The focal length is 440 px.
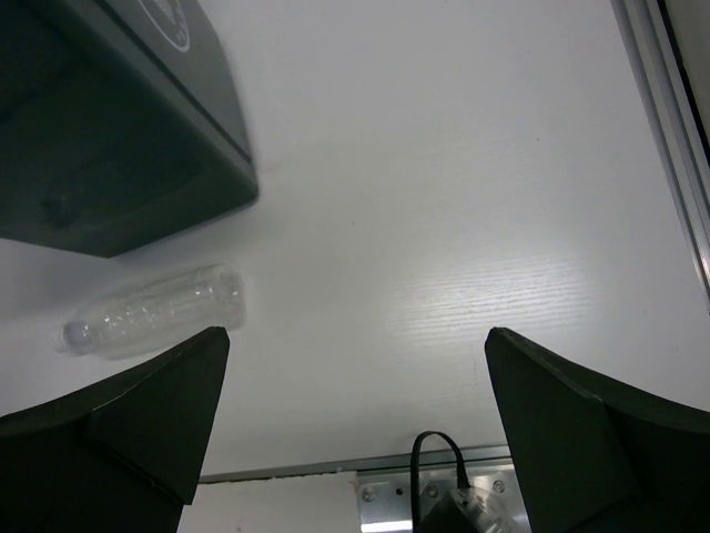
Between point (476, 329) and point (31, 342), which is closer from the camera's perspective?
point (476, 329)

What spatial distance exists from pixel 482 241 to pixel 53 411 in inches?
15.98

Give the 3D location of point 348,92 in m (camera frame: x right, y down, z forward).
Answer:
(-0.016, -0.204, 0.495)

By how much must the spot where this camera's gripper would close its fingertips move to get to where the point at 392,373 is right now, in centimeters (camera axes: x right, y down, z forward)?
(3.2, 7.9, 28.4)

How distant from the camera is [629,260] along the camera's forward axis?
0.412 metres

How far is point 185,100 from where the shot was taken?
332 millimetres

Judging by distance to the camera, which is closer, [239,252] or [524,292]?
[524,292]

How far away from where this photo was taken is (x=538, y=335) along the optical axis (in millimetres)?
415

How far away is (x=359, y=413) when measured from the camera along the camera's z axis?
1.414 ft

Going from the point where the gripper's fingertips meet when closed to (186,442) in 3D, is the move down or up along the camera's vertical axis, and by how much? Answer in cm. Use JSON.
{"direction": "down", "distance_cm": 2.3}

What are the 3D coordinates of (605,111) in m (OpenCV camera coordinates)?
(0.247, -0.164, 0.441)

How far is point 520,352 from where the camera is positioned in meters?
0.118

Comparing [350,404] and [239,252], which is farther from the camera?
[239,252]

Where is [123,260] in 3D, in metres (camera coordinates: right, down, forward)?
(-0.280, -0.014, 0.508)

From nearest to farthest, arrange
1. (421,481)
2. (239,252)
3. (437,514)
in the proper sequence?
(437,514), (421,481), (239,252)

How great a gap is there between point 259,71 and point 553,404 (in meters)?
0.529

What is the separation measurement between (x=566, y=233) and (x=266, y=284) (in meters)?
0.311

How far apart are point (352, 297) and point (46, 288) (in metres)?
0.377

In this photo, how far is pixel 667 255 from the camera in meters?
0.407

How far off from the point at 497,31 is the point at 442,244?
24.9cm

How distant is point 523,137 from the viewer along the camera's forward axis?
0.451m

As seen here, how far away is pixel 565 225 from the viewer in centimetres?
42.8

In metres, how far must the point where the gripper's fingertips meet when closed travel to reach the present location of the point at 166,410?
0.065

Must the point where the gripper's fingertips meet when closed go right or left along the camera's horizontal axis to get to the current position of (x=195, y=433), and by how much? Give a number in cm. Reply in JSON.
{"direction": "left", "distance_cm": 4.3}

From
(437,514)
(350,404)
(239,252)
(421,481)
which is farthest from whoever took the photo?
(239,252)

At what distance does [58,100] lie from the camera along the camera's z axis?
0.827 ft
